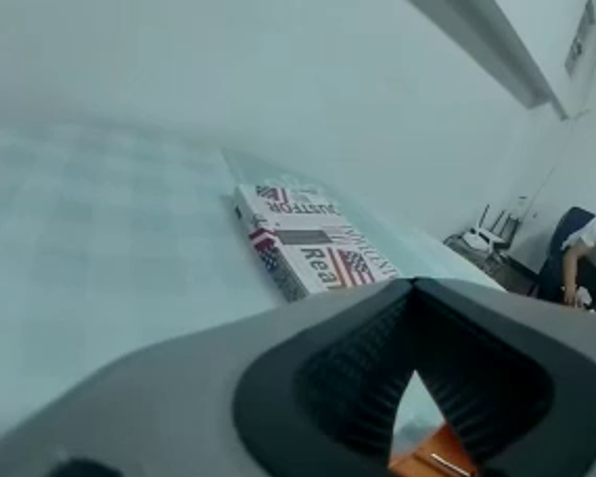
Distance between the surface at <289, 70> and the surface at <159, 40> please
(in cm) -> 32 centimetres.
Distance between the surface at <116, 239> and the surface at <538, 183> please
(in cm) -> 275 centimetres.
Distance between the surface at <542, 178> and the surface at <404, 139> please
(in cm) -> 182 centimetres.
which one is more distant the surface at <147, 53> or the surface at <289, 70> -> The surface at <289, 70>.
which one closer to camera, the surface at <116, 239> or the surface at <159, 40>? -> The surface at <116, 239>.
